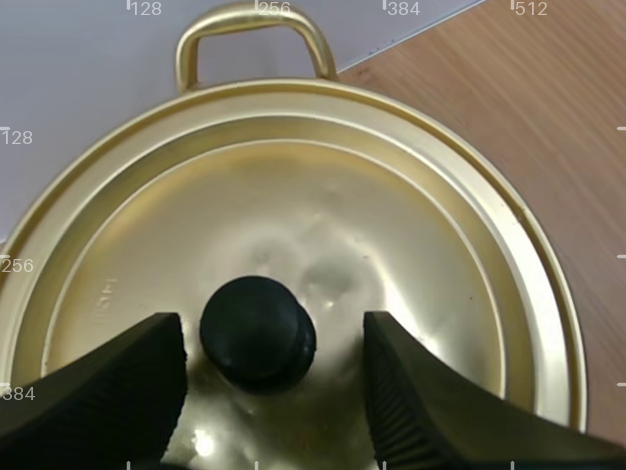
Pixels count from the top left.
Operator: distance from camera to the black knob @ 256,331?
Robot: 11.7 cm
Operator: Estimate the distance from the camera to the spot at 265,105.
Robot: 15.5 cm
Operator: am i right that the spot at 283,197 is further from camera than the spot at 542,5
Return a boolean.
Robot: false
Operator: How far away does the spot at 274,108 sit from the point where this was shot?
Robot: 15.4 cm
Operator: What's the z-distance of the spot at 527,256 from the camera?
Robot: 13.8 cm
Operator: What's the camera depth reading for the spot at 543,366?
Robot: 13.1 cm
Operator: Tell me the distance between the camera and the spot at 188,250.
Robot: 14.7 cm
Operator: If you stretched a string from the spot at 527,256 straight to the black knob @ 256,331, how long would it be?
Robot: 8.1 cm
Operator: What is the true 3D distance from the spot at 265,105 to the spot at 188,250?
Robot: 5.3 cm
